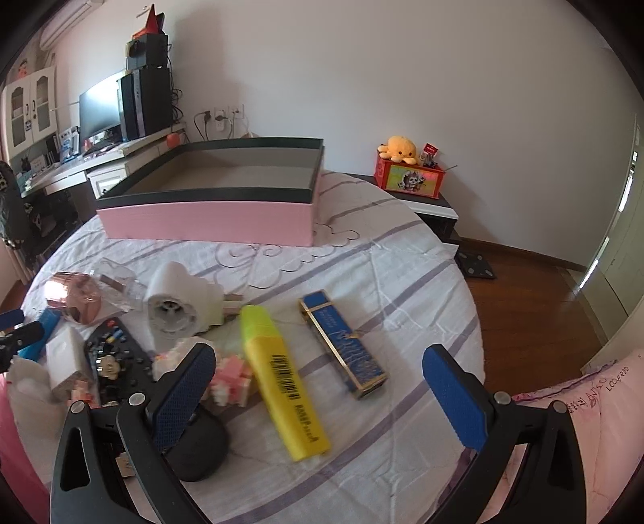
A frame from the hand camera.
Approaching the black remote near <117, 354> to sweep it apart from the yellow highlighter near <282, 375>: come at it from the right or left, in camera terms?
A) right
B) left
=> A)
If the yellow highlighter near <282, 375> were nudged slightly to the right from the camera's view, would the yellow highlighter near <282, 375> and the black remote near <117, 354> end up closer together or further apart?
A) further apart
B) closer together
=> A)
